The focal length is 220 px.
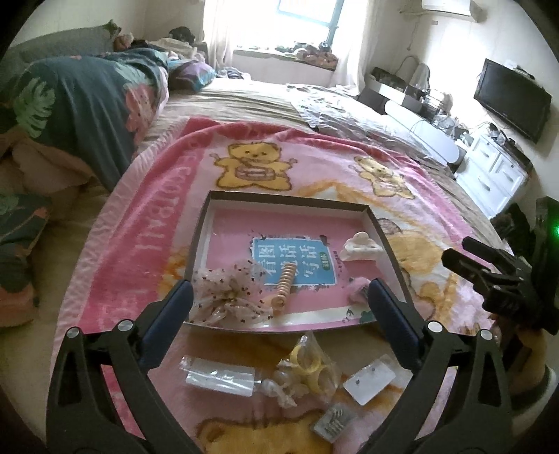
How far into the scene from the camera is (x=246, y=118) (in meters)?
0.728

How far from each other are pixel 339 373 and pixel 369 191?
429 millimetres

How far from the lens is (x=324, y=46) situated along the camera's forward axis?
6.549ft

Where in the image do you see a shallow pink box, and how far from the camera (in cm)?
[293,199], 37.7 cm

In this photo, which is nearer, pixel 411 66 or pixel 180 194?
pixel 180 194

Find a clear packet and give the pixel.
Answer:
(219, 376)

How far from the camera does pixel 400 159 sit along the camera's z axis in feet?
2.392

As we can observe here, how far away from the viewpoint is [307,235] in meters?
0.358

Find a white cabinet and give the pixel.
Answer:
[496, 174]

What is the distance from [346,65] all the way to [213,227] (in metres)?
2.861

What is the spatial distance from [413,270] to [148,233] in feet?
1.568

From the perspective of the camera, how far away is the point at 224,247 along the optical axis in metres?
0.315

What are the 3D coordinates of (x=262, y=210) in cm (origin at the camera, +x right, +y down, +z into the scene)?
(-2.9, -2.2, 37.9)

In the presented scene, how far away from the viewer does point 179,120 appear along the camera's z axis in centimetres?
53.2

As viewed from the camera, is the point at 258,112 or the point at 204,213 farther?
the point at 258,112

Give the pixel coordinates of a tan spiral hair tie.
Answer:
[283, 283]

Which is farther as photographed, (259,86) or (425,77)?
(425,77)

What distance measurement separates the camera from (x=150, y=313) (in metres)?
0.075

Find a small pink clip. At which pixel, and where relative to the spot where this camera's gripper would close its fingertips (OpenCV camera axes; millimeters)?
(357, 287), offset (106, 52, 138)

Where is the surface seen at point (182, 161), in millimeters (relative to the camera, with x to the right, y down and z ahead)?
(-225, -143, 449)

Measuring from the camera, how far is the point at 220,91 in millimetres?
978

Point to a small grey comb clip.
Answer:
[334,425]

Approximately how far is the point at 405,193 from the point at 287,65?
2.467m
